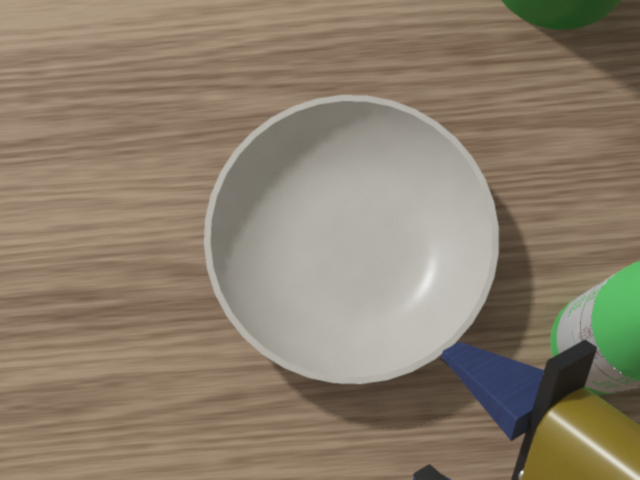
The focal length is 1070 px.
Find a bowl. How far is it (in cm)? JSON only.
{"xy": [351, 239], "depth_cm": 52.4}
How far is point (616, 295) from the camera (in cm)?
41.8
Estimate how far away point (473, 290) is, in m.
0.499
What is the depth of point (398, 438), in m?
0.509
